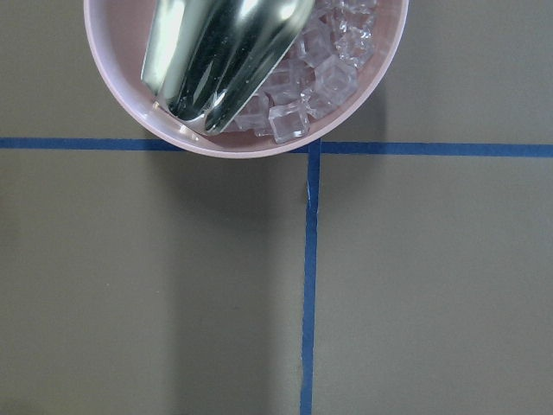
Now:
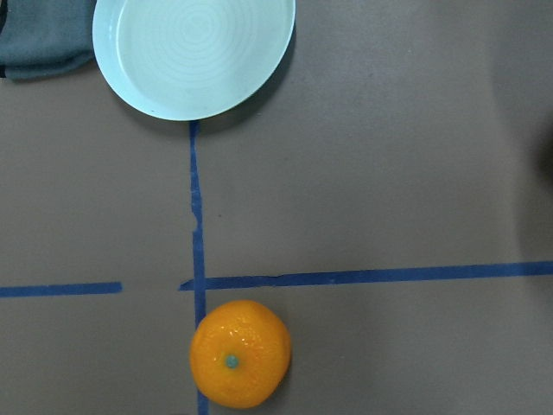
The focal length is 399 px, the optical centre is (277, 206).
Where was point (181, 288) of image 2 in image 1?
out of view
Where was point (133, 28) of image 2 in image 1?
out of view
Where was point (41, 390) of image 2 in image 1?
out of view
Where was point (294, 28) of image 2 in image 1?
out of view
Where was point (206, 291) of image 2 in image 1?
out of view
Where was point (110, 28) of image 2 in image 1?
out of view
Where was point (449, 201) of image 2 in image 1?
[93, 81]
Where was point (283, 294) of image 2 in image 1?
out of view
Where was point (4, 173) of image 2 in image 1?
out of view
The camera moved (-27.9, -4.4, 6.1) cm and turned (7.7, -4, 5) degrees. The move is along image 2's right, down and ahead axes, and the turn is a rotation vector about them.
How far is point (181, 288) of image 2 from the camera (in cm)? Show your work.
Same point in image 1: out of view, so can't triangulate
Depth by eye ≈ 34.5 cm
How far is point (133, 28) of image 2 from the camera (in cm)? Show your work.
Same point in image 1: out of view, so can't triangulate
Depth by eye ≈ 37.4 cm
